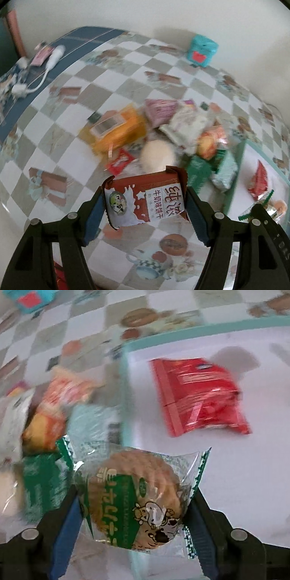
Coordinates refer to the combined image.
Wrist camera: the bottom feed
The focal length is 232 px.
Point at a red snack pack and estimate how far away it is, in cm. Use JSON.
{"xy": [197, 399], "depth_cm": 16.7}
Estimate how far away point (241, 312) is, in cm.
24.6
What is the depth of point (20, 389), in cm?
26.9
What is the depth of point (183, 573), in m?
0.165
